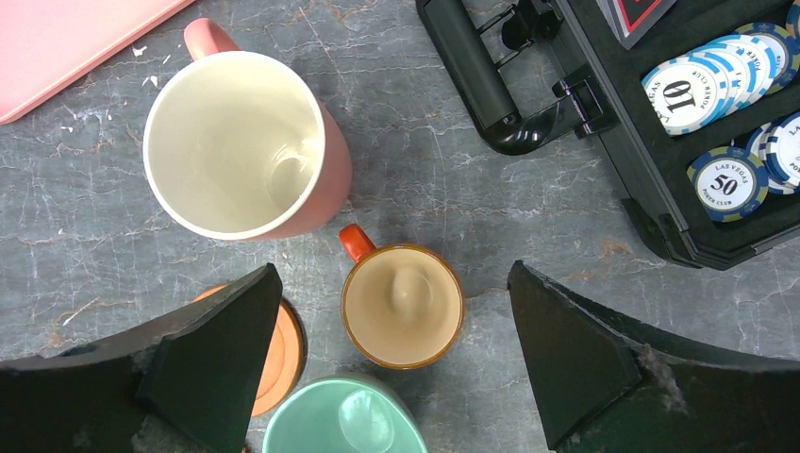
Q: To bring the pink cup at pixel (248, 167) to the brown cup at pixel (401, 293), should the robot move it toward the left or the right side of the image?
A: right
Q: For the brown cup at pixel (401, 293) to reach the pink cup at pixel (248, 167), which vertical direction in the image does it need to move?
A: up
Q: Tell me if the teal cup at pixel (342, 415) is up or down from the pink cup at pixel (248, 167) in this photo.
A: down
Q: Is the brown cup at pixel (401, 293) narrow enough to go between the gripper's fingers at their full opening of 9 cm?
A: yes
